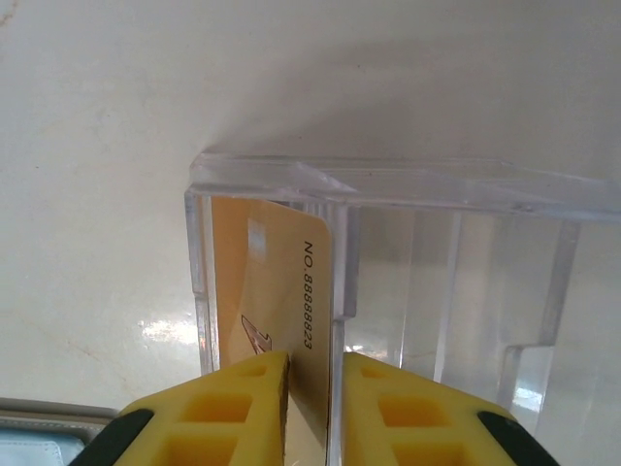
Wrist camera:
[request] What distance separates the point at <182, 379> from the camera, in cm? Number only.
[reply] 14.3
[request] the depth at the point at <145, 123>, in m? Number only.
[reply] 0.120
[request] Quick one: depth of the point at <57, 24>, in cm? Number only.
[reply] 11.5
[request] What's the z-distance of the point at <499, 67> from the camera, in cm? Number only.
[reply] 10.4
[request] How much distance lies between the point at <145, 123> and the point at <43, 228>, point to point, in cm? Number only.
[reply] 5.5
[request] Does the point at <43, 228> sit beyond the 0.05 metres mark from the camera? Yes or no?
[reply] yes
